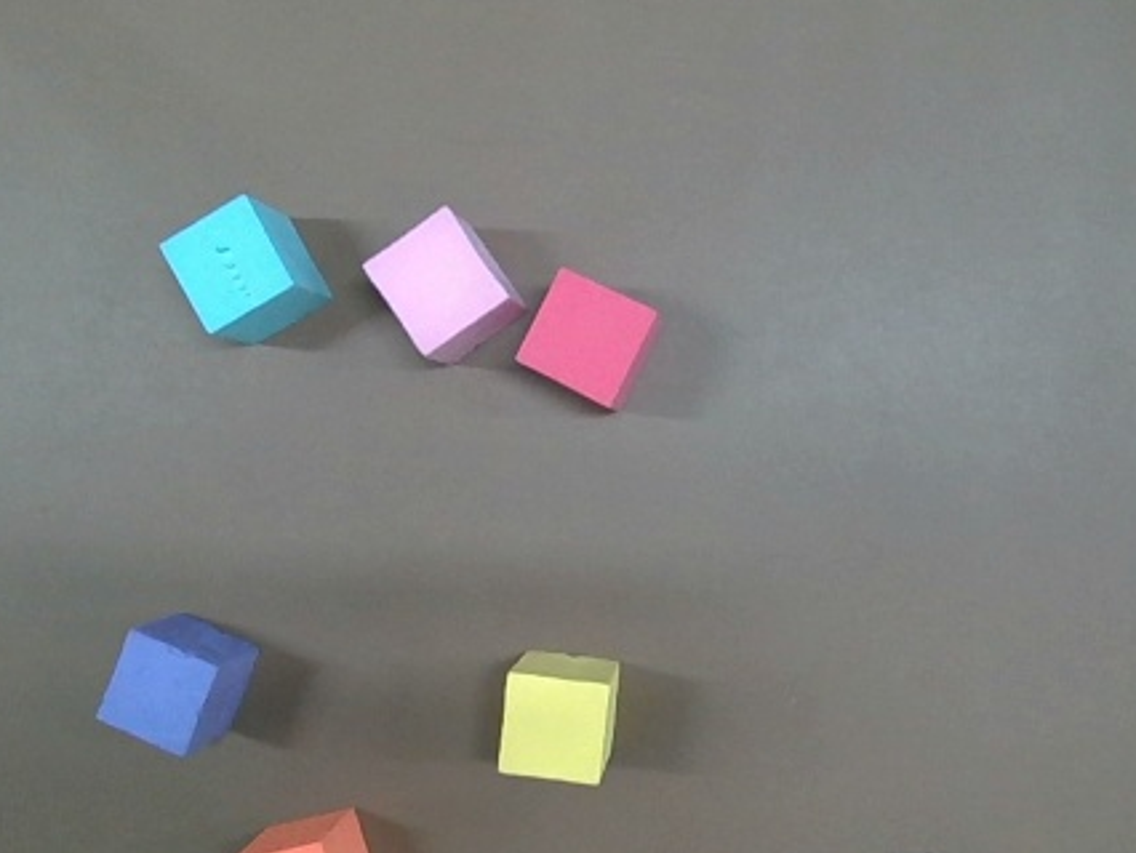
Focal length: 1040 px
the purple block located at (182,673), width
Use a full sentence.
The breadth of the purple block located at (182,673) is about 7.2 cm.

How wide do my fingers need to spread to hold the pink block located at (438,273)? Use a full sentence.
The pink block located at (438,273) measures 6.2 cm across.

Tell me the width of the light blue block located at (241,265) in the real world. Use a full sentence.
The real-world width of the light blue block located at (241,265) is close to 7.2 cm.

